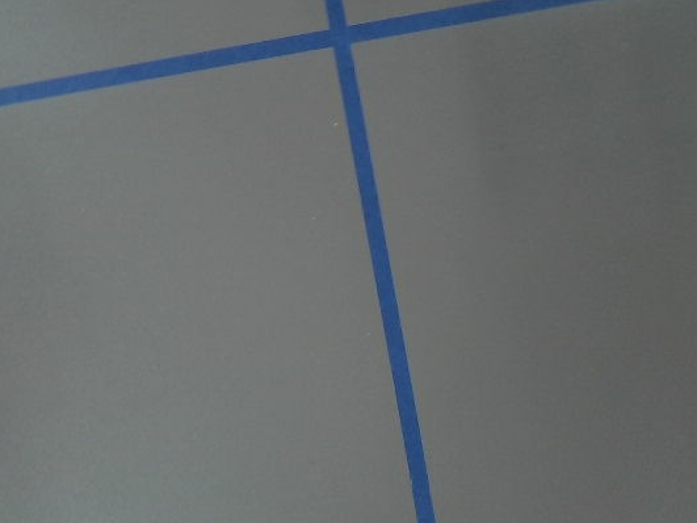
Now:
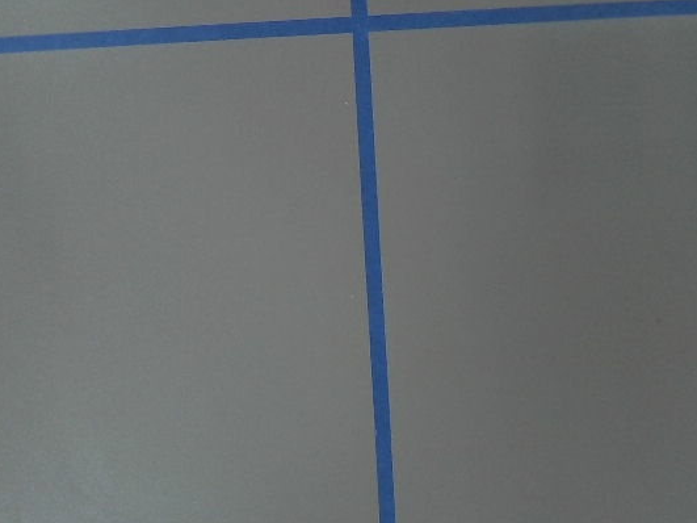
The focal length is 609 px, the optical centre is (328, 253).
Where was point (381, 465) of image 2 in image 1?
[422, 514]
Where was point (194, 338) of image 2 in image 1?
[202, 399]
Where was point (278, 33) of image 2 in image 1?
[253, 57]
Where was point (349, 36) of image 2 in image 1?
[330, 50]
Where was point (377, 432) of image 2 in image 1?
[413, 478]
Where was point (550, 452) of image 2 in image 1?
[606, 477]
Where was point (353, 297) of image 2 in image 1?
[369, 333]
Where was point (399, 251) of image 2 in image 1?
[413, 277]
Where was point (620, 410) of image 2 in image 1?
[676, 422]
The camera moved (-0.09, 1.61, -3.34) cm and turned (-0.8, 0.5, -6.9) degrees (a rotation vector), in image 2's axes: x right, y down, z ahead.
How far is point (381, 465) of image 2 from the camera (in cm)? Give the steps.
Match in image 1: (422, 514)
Lens distortion: small
Corrected for the turn = (422, 514) rotated by (0.8, -0.5, 6.9) degrees = (385, 513)
Parallax in y = 513 − 465 = 48 px
Pixels from centre = 513 − 253 = 260 px
Depth = (focal length × move down − pixels from centre × move ahead) / parallax = (609 × 1.61 − 260 × (-3.34)) / 48 = (980.49 − (-868.4)) / 48 = 1848.89 / 48 = 38.5 cm
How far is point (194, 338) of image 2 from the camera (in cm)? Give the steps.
Match in image 1: (202, 399)
Lens distortion: small
Corrected for the turn = (202, 399) rotated by (0.8, -0.5, 6.9) degrees = (181, 374)
Parallax in y = 374 − 338 = 36 px
Pixels from centre = 374 − 253 = 121 px
Depth = (focal length × move down − pixels from centre × move ahead) / parallax = (609 × 1.61 − 121 × (-3.34)) / 36 = (980.49 − (-404.14)) / 36 = 1384.63 / 36 = 38.5 cm
